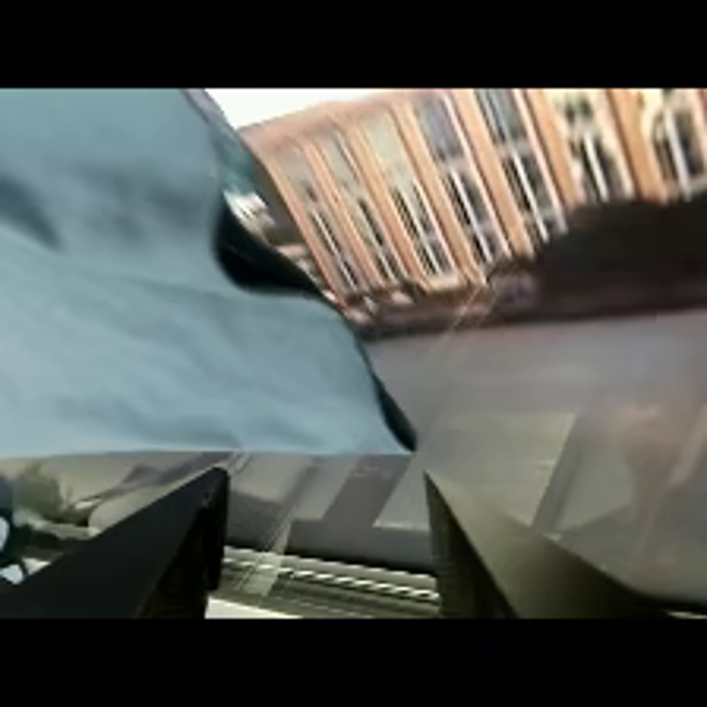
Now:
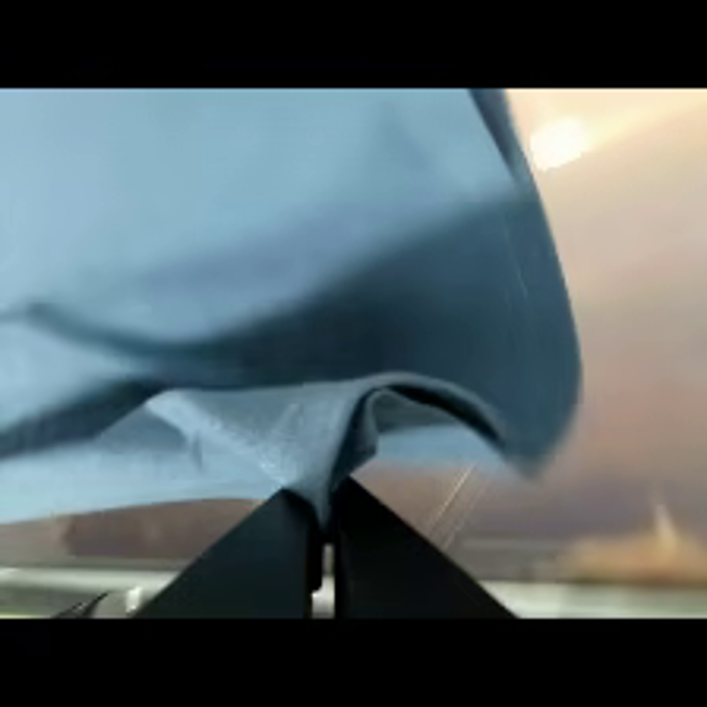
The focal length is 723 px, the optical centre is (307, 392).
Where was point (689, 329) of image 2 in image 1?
[523, 371]
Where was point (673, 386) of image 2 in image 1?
[516, 420]
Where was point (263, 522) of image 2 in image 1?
on the gripper
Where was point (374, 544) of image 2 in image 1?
on the gripper
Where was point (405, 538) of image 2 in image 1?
on the gripper
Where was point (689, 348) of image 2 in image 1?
[525, 388]
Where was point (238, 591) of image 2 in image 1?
on the gripper
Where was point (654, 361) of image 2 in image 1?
[495, 396]
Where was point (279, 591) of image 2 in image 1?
on the gripper
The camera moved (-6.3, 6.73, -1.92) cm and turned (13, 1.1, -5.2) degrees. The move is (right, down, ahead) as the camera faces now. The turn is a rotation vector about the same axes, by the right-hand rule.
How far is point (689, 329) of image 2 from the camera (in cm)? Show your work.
Match in image 1: (523, 371)
Lens distortion: small
Without the rotation = (523, 371) rotated by (-13, -1.1, 5.2) degrees = (506, 556)
Disparity in y = 556 - 329 = 227 px
Pixels from centre = 556 - 392 = 164 px
Depth = (focal length * move down - pixels from centre * move ahead) / disparity = (723 * 6.73 - 164 * (-1.92)) / 227 = (4865.79 - (-314.88)) / 227 = 5180.67 / 227 = 22.8 cm
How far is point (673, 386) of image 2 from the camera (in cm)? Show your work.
Match in image 1: (516, 420)
Lens distortion: small
Without the rotation = (516, 420) rotated by (-13, -1.1, 5.2) degrees = (498, 607)
Disparity in y = 607 - 386 = 221 px
Pixels from centre = 607 - 392 = 215 px
Depth = (focal length * move down - pixels from centre * move ahead) / disparity = (723 * 6.73 - 215 * (-1.92)) / 221 = (4865.79 - (-412.8)) / 221 = 5278.59 / 221 = 23.9 cm
